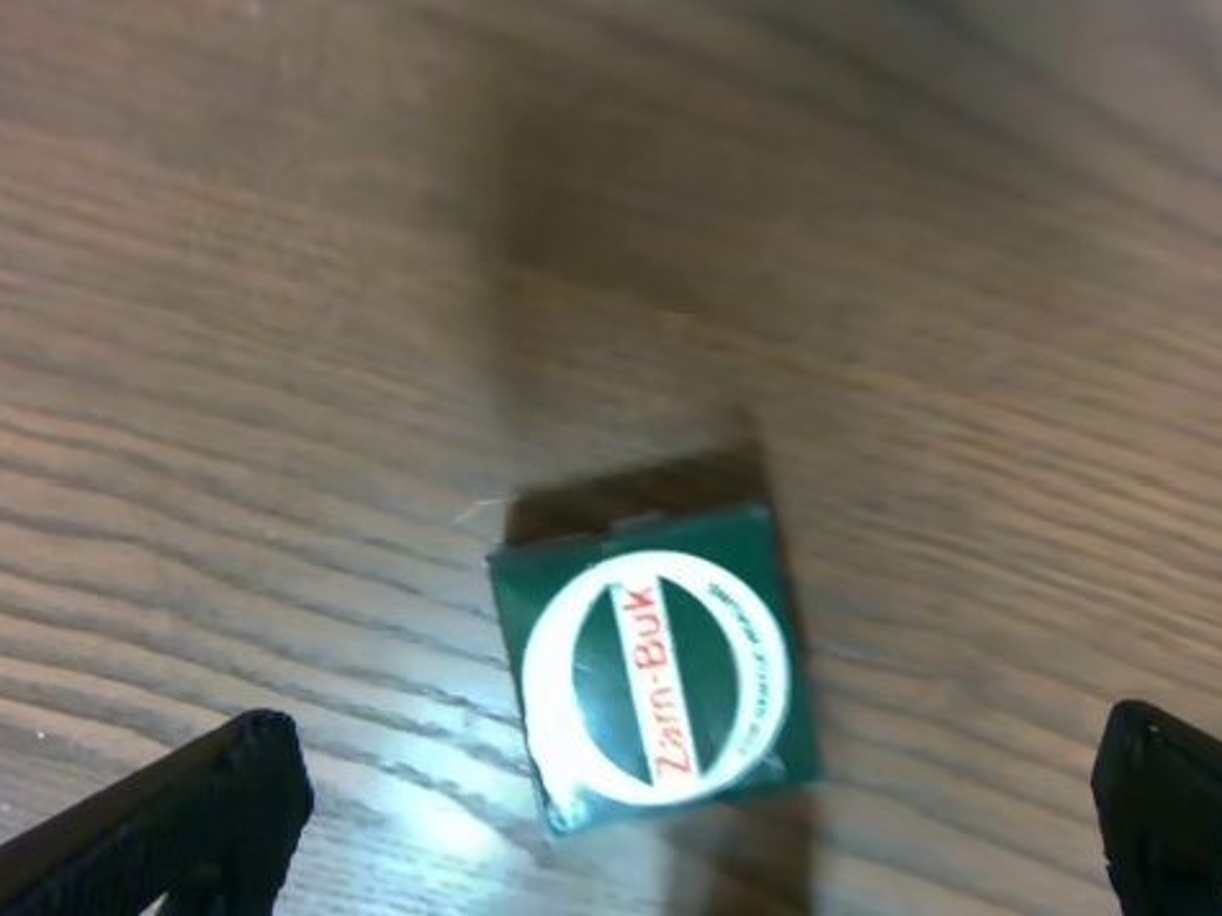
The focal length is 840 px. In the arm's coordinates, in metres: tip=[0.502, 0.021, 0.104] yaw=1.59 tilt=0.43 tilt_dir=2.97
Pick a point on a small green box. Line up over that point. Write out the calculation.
Small green box: at (654, 665)
Going straight down, the gripper lands at: (641, 598)
Gap right in the image ≈ 0.003 m
Gap up in the image ≈ -0.014 m
Image right, in the arm's axes = (cos(yaw), sin(yaw)) = (cos(1.59), sin(1.59)) = (-0.019, 1.000)
Image up, in the arm's axes = (-sin(yaw), cos(yaw)) = (-1.000, -0.019)
Move = gap right · image right + gap up · image up = 0.003 · (-0.019, 1.000) + (-0.014) · (-1.000, -0.019) = (0.014, 0.003) m
New position = tip + move = (0.502, 0.021) + (0.014, 0.003) = (0.516, 0.024) m
Distance to move = √(0.014² + 0.003²) = 0.014 m
Lined up already (within 0.02 m)? 0.014 < 0.02, so yes
